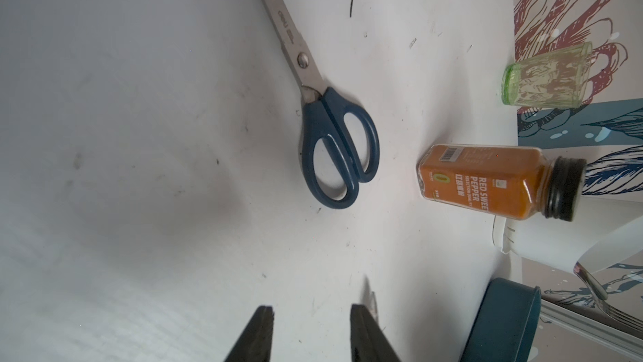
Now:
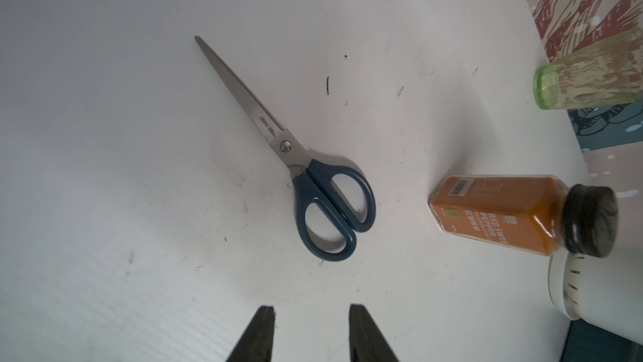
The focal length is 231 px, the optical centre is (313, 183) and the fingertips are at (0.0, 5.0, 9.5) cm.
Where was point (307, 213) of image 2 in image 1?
[315, 149]
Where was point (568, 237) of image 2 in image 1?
[550, 202]
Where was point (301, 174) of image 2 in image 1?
[314, 101]
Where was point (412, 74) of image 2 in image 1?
[424, 29]
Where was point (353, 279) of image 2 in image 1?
[346, 232]
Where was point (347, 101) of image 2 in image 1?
[366, 33]
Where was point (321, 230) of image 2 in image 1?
[322, 173]
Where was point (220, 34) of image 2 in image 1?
out of view
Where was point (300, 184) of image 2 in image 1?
[312, 113]
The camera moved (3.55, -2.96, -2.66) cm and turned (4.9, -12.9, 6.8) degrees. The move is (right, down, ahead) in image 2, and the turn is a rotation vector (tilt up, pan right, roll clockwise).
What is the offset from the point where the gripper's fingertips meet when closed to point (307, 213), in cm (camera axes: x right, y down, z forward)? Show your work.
Same point in image 1: (315, 149)
Lens distortion: small
Corrected for the turn = (315, 149) rotated by (-4.9, 12.9, -6.8) degrees = (365, 165)
Disparity in x = 365 - 307 = 58 px
Pixels from centre = 365 - 313 = 52 px
Depth = (focal length * move right - pixels from centre * move ahead) / disparity = (231 * 3.55 - 52 * (-2.66)) / 58 = (820.05 - (-138.32)) / 58 = 958.37 / 58 = 16.5 cm
Right of the camera = (x - centre x) * depth / focal length = (307 - 313) * 16.5 / 231 = -0.4 cm
Down from the camera = (y - centre y) * depth / focal length = (213 - 183) * 16.5 / 231 = 2.1 cm
From the fingertips = (right, down, depth) - fingertips = (-0.4, 2.1, 16.5) - (0.0, 5.0, 9.5) = (-0.4, -2.9, 7.0) cm
Is that point where the fingertips would close? no
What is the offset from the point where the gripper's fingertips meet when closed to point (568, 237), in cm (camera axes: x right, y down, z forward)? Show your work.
Same point in image 1: (550, 202)
Lens distortion: small
Corrected for the turn = (550, 202) rotated by (-4.9, 12.9, -6.8) degrees = (697, 190)
Disparity in x = 697 - 568 = 129 px
Pixels from centre = 697 - 313 = 384 px
Depth = (focal length * move right - pixels from centre * move ahead) / disparity = (231 * 3.55 - 384 * (-2.66)) / 129 = (820.05 - (-1021.44)) / 129 = 1841.49 / 129 = 14.3 cm
Right of the camera ~ 15.8 cm
Down from the camera ~ 3.1 cm
From the fingertips = (right, down, depth) - fingertips = (15.8, 3.1, 14.3) - (0.0, 5.0, 9.5) = (15.8, -1.9, 4.8) cm
Is that point where the fingertips would close? no
